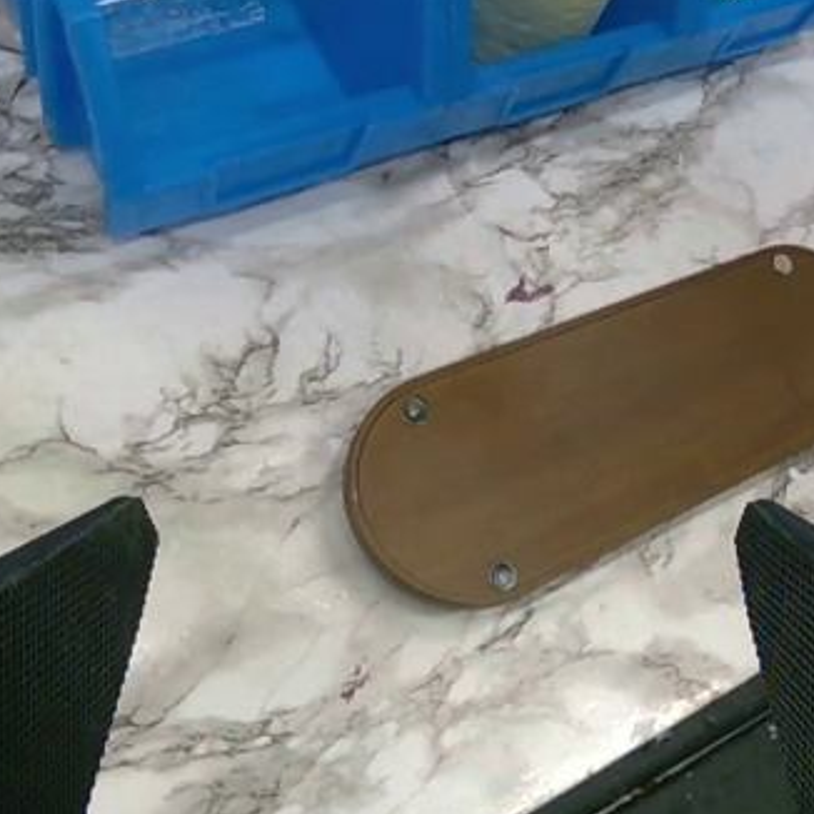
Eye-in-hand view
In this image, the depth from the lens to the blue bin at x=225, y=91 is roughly forty-six centimetres.
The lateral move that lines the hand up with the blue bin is twelve centimetres to the left.
